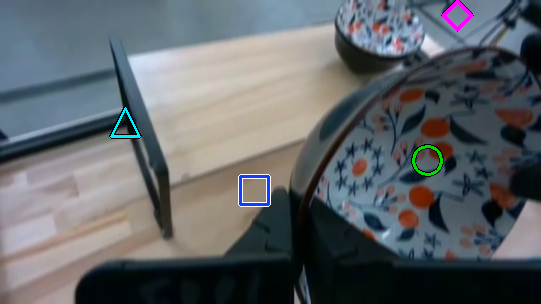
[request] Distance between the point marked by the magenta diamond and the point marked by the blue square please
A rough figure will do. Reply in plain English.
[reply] distance from the point marked by the magenta diamond to the point marked by the blue square is roughly 3549 millimeters
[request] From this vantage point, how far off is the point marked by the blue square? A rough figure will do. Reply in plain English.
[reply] In camera coordinates, the point marked by the blue square has a depth of 442 millimeters.
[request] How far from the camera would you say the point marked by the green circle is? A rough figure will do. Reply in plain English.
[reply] The camera is separated from the point marked by the green circle by 152 millimeters.
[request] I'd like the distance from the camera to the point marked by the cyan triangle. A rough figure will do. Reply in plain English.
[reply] Measured from the camera, the point marked by the cyan triangle is 458 millimeters away.
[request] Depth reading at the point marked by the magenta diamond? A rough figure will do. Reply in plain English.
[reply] The image puts the point marked by the magenta diamond at a depth of 2911 millimeters.
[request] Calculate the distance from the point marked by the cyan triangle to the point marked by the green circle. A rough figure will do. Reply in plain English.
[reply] Straight-line distance, the point marked by the cyan triangle to the point marked by the green circle: 456 millimeters.
